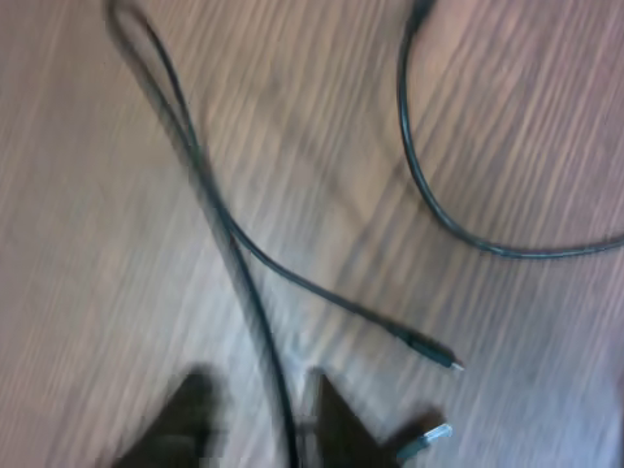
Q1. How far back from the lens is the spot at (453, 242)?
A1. Estimated at 23.6 cm.

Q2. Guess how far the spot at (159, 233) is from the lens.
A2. That's 24.8 cm.

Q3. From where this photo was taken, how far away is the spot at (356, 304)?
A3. 23.8 cm.

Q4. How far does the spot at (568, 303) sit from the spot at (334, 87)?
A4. Approximately 16.9 cm.

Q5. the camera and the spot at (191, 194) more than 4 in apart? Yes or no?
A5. yes

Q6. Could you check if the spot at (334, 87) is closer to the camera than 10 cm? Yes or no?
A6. no

